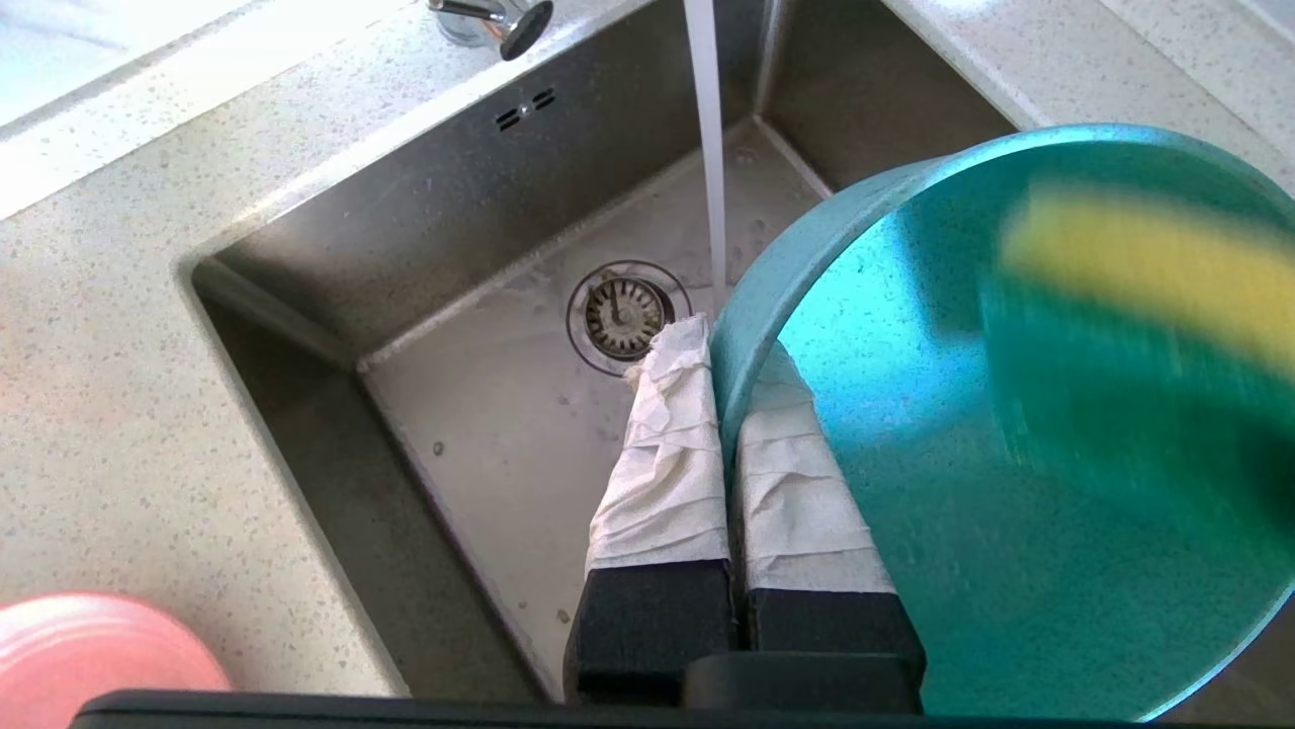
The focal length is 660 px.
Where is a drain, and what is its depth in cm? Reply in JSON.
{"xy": [631, 297], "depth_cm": 61.7}
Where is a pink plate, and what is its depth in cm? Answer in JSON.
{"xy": [92, 644], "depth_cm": 32.1}
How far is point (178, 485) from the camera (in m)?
0.35
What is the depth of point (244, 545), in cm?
34.2
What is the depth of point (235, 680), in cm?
32.0
